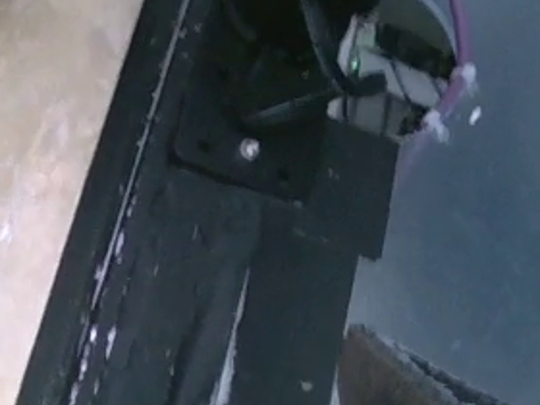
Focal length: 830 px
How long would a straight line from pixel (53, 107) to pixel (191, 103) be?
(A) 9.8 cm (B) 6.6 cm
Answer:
B
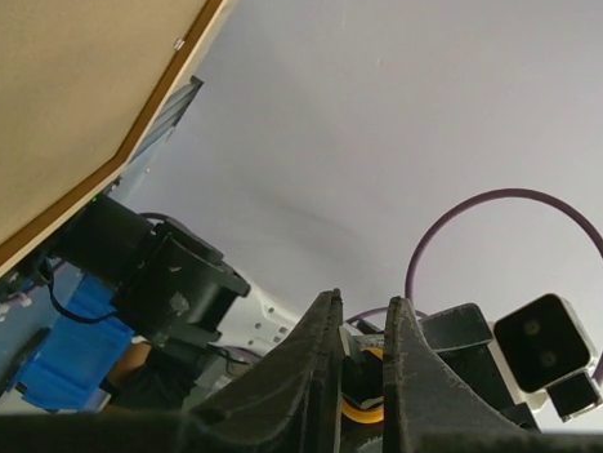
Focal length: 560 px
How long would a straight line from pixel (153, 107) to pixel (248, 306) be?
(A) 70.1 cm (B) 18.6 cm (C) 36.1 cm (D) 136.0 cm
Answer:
B
